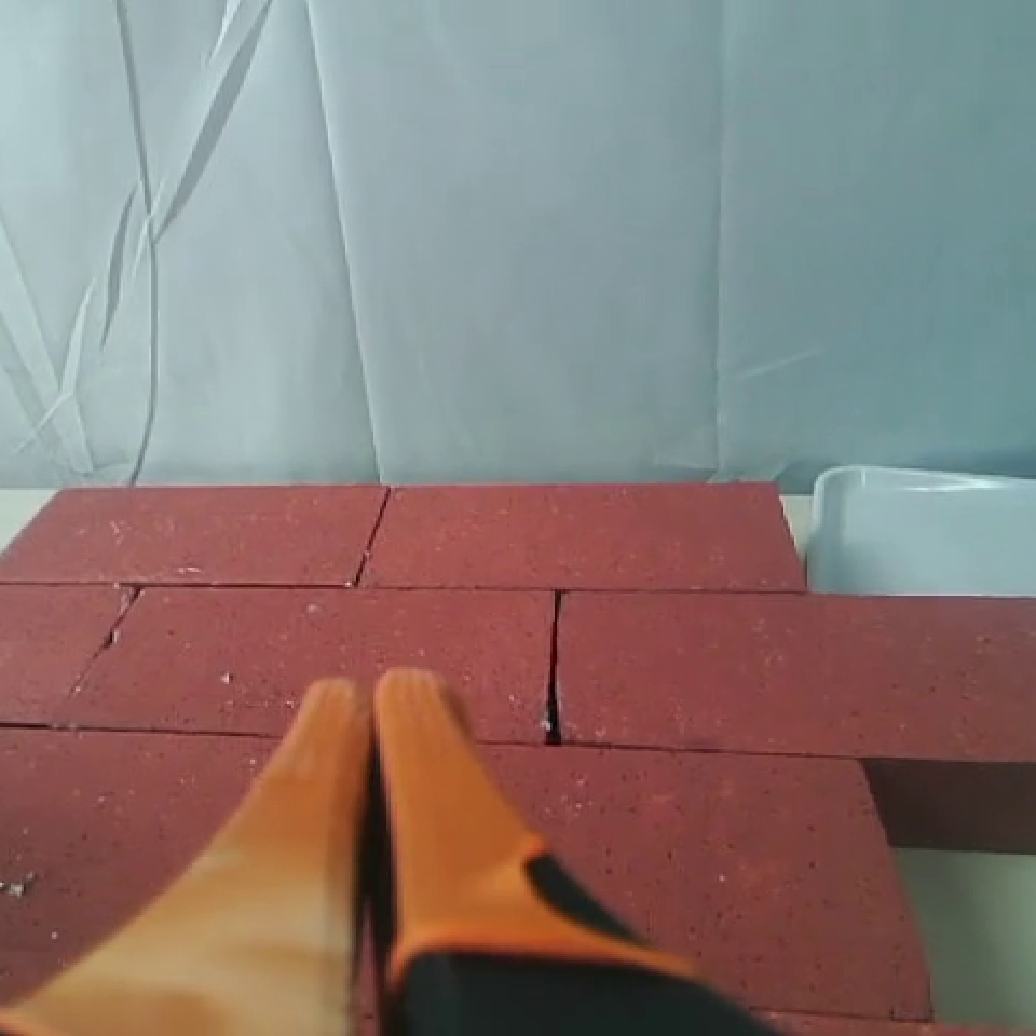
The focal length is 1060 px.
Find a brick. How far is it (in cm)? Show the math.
Location: (532, 538)
Opposite edges: (376, 537), (788, 537)
Size in the image = 788 - 376 = 412 px
Physical size: about 23.5 cm
Distance = focal length * physical size / size in the image = 1060 * 23.5 / 412 = 60.5 cm
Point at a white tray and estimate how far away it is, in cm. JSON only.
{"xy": [896, 529], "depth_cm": 67.9}
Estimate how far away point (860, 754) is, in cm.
44.6
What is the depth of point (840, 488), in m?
0.724
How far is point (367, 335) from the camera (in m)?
0.769
